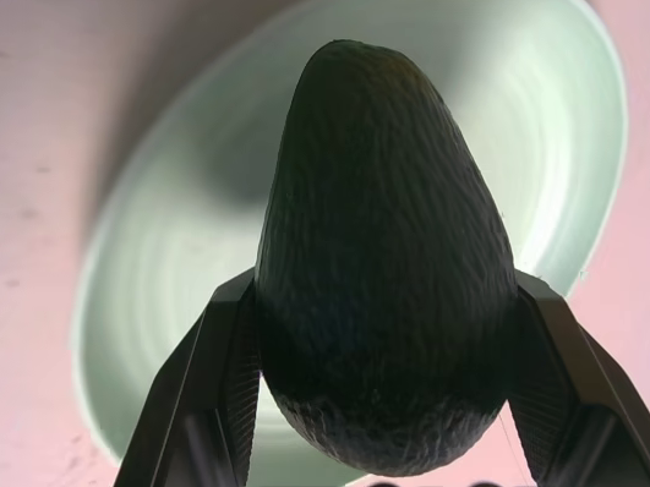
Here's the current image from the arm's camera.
> Work out how far point (231, 105) is from the camera's viewpoint. (Unit: cm)
12.4 centimetres
> Work out how far point (145, 324) is from the camera's viewpoint. (Unit: cm)
14.6 centimetres
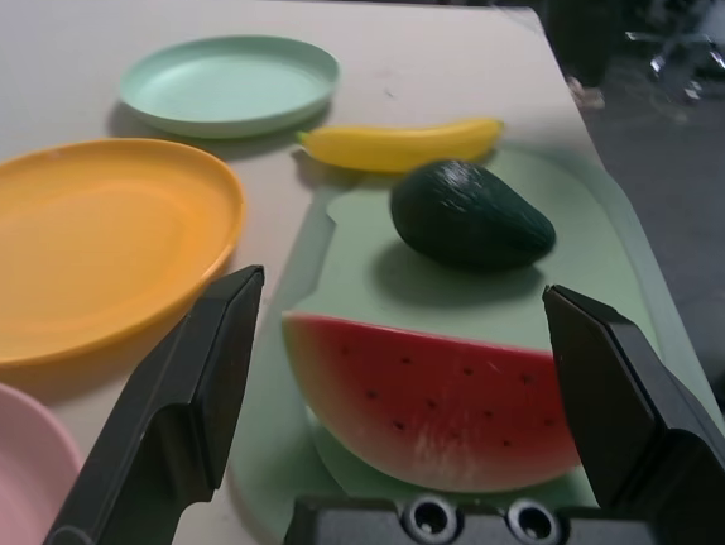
> Work out how far point (33, 511) is from the camera's viewpoint. (Unit: cm)
17.8 centimetres
> Work out how far point (370, 46) is from the camera's viewpoint. (Unit: cm)
52.7 centimetres
